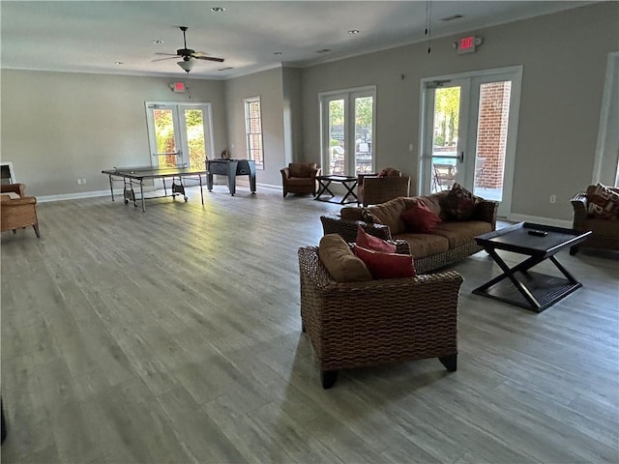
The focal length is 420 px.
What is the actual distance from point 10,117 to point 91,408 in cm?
848

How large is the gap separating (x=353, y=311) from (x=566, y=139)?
476 cm

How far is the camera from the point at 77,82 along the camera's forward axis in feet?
29.6

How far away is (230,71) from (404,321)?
909cm

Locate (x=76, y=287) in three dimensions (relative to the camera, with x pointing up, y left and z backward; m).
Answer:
(-0.52, 2.16, -3.88)

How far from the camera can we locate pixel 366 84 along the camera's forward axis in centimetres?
790

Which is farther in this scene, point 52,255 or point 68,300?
point 52,255

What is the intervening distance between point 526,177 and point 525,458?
16.3ft

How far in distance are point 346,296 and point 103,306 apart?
7.55 feet

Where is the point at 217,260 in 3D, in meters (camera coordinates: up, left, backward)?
(-0.31, 1.02, -4.60)

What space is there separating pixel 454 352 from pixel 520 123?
15.0 ft

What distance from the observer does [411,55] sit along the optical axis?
7.02m

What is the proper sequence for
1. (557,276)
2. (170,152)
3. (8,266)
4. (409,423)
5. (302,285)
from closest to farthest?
(409,423)
(302,285)
(557,276)
(8,266)
(170,152)

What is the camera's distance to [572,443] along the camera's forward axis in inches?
72.4

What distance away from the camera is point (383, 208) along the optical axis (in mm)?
3982

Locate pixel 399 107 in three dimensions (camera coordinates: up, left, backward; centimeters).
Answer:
(219, -160, -737)

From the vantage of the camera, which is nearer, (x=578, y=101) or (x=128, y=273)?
(x=128, y=273)

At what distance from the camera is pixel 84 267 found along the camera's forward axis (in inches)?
176

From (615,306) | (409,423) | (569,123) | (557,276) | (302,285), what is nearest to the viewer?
(409,423)

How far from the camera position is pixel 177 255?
4820 millimetres

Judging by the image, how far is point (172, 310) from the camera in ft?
10.9

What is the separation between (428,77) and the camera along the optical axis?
6.79m

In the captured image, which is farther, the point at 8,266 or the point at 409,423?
the point at 8,266
